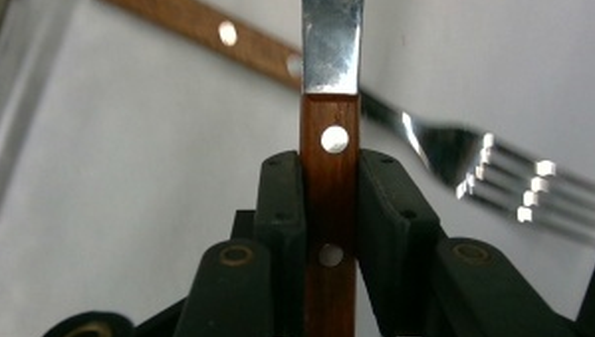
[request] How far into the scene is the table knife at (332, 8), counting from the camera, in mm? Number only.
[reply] 85
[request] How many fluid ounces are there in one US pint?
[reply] One US pint contains 16 US fluid ounces.
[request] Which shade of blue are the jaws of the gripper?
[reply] The gripper's jaws aren't blue; they are a very dark, nearly black colour.
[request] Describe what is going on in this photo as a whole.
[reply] A dark gripper holds a utensil with a brown wooden handle and a flat, shiny metal upper part, probably a knife. Behind it, a blurry fork with a similar riveted handle lies diagonally on a pale grey surface.
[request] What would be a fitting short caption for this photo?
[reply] Gripper holding a wooden-handled utensil
